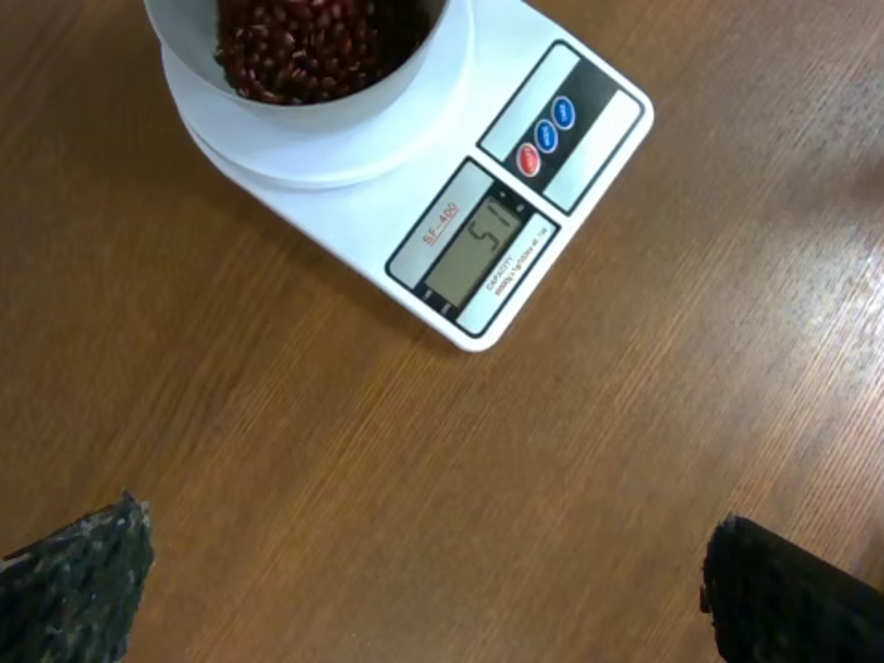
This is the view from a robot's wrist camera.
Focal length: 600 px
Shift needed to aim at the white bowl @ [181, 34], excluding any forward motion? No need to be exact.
10 centimeters to the left, 8 centimeters up
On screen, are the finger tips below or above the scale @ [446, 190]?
below
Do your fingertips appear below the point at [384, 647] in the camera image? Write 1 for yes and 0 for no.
0
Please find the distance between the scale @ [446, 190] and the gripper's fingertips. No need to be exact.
21 centimeters
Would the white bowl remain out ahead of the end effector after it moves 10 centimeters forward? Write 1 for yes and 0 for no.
1
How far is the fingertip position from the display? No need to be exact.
21 centimeters
